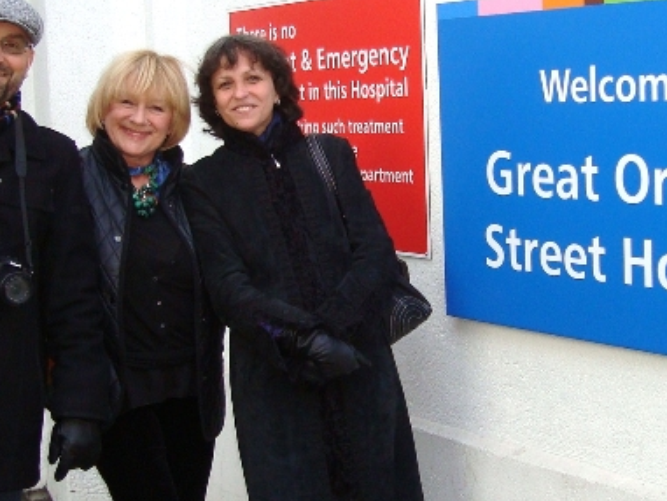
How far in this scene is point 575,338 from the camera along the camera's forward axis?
3.34 m

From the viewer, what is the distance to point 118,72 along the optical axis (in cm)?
341

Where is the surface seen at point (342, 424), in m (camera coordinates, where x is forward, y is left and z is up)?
(3.30, -0.02, -0.42)

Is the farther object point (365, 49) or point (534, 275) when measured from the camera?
point (365, 49)

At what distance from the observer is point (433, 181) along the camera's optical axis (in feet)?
12.4

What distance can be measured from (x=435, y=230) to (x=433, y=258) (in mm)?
80

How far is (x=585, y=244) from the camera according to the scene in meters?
3.23

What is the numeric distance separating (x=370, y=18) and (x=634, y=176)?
1181mm

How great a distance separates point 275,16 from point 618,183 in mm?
1695

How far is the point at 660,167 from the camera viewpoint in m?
3.00

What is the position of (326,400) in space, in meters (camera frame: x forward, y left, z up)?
(3.30, 0.02, -0.36)

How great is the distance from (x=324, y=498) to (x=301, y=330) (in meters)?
0.44

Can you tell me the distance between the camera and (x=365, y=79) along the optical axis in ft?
13.2

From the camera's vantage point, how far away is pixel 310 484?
328 centimetres

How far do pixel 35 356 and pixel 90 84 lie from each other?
2230 millimetres

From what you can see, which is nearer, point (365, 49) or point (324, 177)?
point (324, 177)

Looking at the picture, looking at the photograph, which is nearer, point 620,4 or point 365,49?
point 620,4

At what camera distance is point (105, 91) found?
134 inches

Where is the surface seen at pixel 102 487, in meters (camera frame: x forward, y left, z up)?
(5.20, 0.87, -0.89)

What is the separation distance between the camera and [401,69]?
3849 mm

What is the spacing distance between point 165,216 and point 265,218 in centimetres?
29
